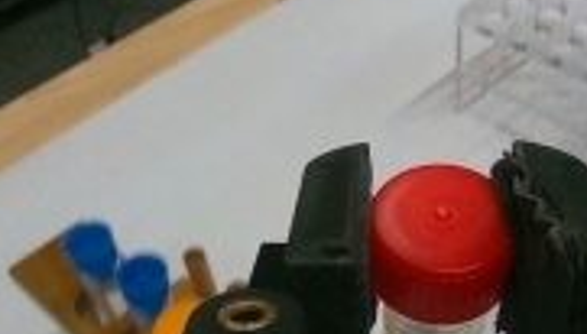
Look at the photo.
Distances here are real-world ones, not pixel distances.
- the spot at (565, 257)–the spot at (465, 17) distance: 35.2 cm
- the spot at (345, 316) depth from viewpoint: 7.7 cm
- the white sheet at (222, 134) depth (from camera): 47.4 cm
